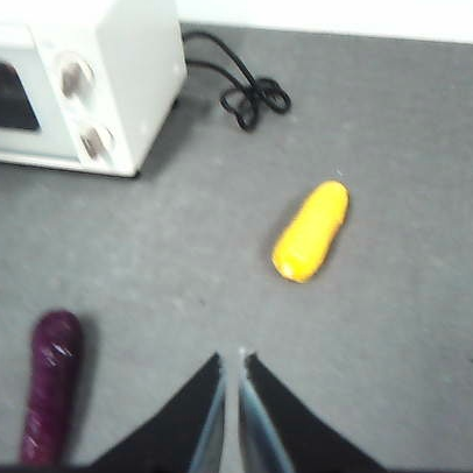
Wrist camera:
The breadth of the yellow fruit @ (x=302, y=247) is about 0.043 m.
